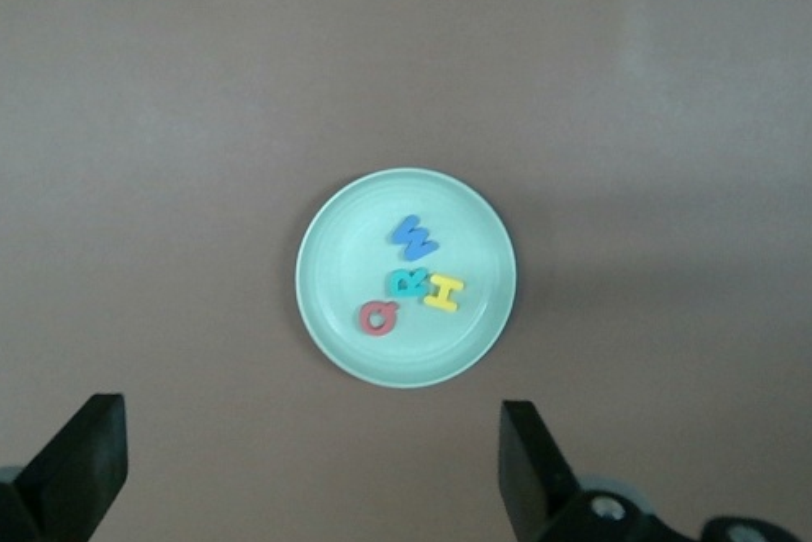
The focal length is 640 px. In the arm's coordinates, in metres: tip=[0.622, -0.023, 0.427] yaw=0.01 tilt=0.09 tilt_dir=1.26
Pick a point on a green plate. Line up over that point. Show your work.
Green plate: at (351, 254)
Going straight down, the gripper lands at: (331, 258)
Gap right in the image ≈ 0.018 m
Gap up in the image ≈ 0.004 m
Image right, in the arm's axes = (cos(yaw), sin(yaw)) = (cos(0.01), sin(0.01)) = (1.000, 0.010)
Image up, in the arm's axes = (-sin(yaw), cos(yaw)) = (-0.010, 1.000)
Move = gap right · image right + gap up · image up = 0.018 · (1.000, 0.010) + 0.004 · (-0.010, 1.000) = (0.018, 0.004) m
Target = tip + move = (0.622, -0.023) + (0.018, 0.004) = (0.640, -0.019) m
Distance to move = √(0.018² + 0.004²) = 0.018 m
Lined up before moving (within 0.02 m)? 0.018 < 0.02, so yes
